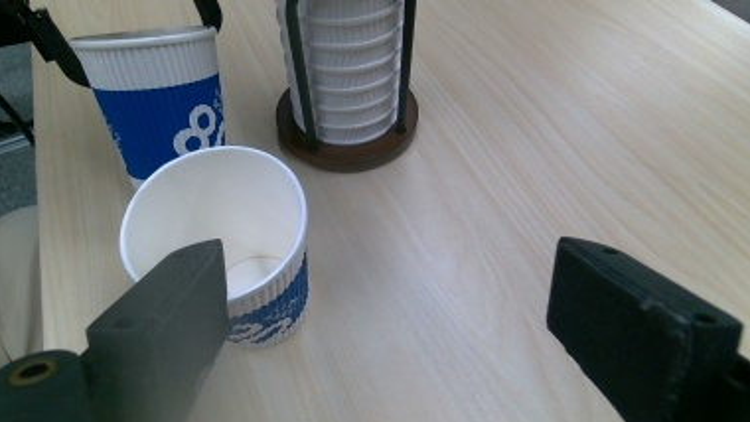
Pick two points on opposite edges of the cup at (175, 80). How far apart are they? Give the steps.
True size ≈ 6.5 cm
Edge pixels: (104, 113), (215, 63)
Size in pixels = √((215 − 104)² + (113 − 63)²) = 122 px
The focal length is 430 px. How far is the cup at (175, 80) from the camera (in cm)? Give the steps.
Depth = focal length × true size / size in pixels = 430 × 6.5 / 122 = 22.9 cm
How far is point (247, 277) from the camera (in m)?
0.26
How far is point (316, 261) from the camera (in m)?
0.27
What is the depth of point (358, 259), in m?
0.27
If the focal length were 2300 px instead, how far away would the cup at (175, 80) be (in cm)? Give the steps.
Depth = focal length × true size / size in pixels = 2300 × 6.5 / 122 = 122.5 cm
